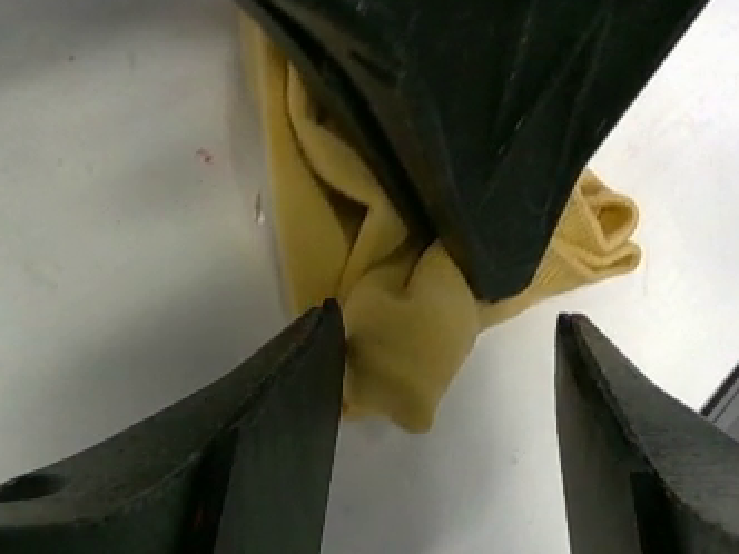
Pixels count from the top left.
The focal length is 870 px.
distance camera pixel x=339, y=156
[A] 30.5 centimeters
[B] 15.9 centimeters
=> [B]
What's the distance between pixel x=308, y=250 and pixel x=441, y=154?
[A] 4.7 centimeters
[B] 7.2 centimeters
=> [A]
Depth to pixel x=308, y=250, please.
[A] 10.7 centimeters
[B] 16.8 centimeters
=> [B]
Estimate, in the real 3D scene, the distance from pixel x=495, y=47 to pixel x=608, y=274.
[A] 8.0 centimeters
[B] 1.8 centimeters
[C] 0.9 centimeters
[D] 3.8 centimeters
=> [A]
